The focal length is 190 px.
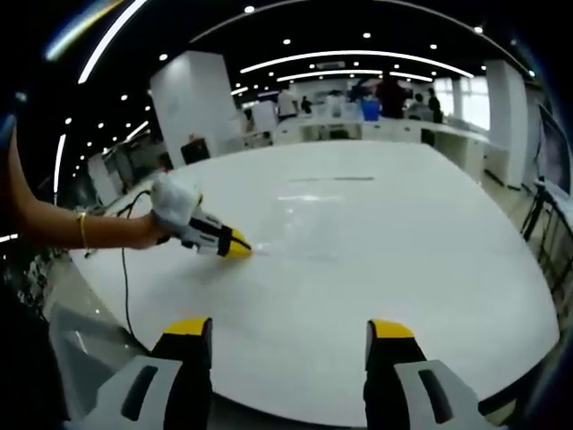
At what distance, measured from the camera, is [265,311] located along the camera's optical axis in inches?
9.72

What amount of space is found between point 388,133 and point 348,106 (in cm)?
60.0

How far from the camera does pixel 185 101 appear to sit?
6.104 ft

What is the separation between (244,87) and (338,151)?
4.424 metres

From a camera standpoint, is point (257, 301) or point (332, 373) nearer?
point (332, 373)

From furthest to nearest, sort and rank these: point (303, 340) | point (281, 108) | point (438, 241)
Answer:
point (281, 108) > point (438, 241) > point (303, 340)

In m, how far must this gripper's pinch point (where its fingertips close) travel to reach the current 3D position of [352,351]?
0.120

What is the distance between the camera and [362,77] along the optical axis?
3584 millimetres

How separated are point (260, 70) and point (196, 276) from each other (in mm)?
5175

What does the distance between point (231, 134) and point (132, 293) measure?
2621mm

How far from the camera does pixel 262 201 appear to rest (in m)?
0.525

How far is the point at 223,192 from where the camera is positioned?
25.49 inches

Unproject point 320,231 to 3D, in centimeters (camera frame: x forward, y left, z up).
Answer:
(37.1, -6.5, -0.8)

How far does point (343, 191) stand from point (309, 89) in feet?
16.256

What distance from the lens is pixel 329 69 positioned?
357.3 centimetres

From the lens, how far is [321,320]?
221mm

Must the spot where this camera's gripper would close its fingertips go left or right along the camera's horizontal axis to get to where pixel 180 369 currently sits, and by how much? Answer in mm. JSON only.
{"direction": "left", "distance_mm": 53}

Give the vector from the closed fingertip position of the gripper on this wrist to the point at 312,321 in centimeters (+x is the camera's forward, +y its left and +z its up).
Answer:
(9.5, -2.1, -6.5)

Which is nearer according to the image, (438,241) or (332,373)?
(332,373)

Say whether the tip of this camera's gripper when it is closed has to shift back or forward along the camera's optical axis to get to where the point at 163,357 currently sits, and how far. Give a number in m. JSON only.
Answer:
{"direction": "back", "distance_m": 0.074}

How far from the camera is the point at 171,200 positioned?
223 mm

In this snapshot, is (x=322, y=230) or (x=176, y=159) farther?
(x=176, y=159)

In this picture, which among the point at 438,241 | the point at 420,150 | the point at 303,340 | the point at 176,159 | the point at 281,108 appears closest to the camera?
the point at 303,340

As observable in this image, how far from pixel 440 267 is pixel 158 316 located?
49.0 centimetres

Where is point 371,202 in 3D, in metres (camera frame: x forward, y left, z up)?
(0.427, -0.204, 0.062)

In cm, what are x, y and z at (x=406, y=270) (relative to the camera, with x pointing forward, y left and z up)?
(25.0, -18.9, -6.8)

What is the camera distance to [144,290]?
30.4 cm
